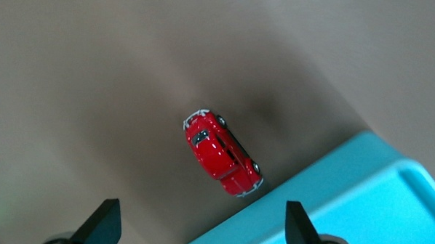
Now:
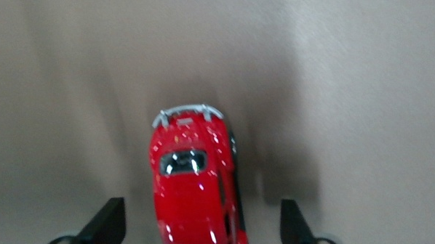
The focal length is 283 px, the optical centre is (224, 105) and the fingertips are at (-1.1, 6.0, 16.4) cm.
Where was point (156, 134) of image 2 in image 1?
[186, 132]
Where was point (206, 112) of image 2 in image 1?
[201, 112]
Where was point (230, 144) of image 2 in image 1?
[219, 120]
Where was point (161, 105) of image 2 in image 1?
[183, 118]
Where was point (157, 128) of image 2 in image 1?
[185, 129]
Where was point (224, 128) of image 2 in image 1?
[212, 115]
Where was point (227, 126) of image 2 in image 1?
[215, 115]
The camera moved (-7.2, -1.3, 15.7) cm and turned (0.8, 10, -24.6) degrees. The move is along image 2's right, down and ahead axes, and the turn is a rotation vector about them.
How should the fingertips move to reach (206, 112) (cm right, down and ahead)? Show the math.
Same point in image 1: (201, 112)
Lens distortion: small
With the camera's turn undone = (201, 112) rotated by (-0.8, -10, 24.6) degrees = (150, 95)
Disparity in x = 150 − 206 = -56 px
Pixels from centre = 150 − 224 = -74 px
Depth = (focal length × move right − pixels from centre × move ahead) / disparity = (283 × (-7.2) − (-74) × 15.7) / (-56) = (-2037.6 − (-1161.8)) / (-56) = -875.8 / (-56) = 15.6 cm
Right of the camera = (x − centre x) × depth / focal length = (206 − 224) × 15.6 / 283 = -1.0 cm
Down from the camera = (y − centre y) × depth / focal length = (112 − 105) × 15.6 / 283 = 0.4 cm
Offset = (right, down, depth) − fingertips = (-1.0, 0.4, 15.6) − (-1.1, 6.0, 16.4) = (0.1, -5.6, -0.8) cm
Would the fingertips close on that exact spot? no
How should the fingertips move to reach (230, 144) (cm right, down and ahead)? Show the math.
Same point in image 1: (219, 120)
Lens distortion: small
With the camera's turn undone = (219, 120) rotated by (-0.8, -10, 24.6) degrees = (164, 110)
Disparity in x = 164 − 230 = -66 px
Pixels from centre = 164 − 224 = -60 px
Depth = (focal length × move right − pixels from centre × move ahead) / disparity = (283 × (-7.2) − (-60) × 15.7) / (-66) = (-2037.6 − (-942)) / (-66) = -1095.6 / (-66) = 16.6 cm
Right of the camera = (x − centre x) × depth / focal length = (230 − 224) × 16.6 / 283 = 0.4 cm
Down from the camera = (y − centre y) × depth / focal length = (144 − 105) × 16.6 / 283 = 2.3 cm
Offset = (right, down, depth) − fingertips = (0.4, 2.3, 16.6) − (-1.1, 6.0, 16.4) = (1.5, -3.7, 0.2) cm
Would the fingertips close on that exact spot? no
